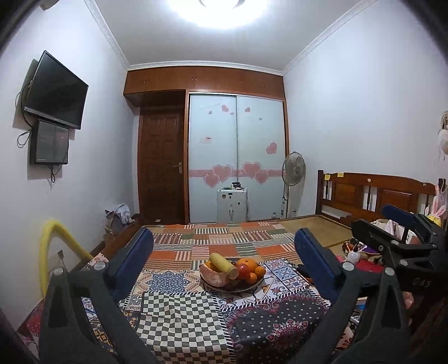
range to the banana at x=222, y=265 - 42.3 centimetres
the metal fruit bowl at x=253, y=286 camera depth - 41.1 centimetres
sensor-to-point at x=174, y=304 distance - 34.0 centimetres
distance the red apple at x=243, y=270 to the patchwork cloth at x=181, y=313 - 20.3 centimetres
camera proximity the wooden bed at x=372, y=192 vs the patchwork cloth at x=181, y=313 - the patchwork cloth
Euclidean the wooden bed at x=372, y=192–the banana at x=222, y=265 - 141.7 centimetres
additional distance the point at x=285, y=153 beyond the point at x=122, y=208 - 69.2 centimetres
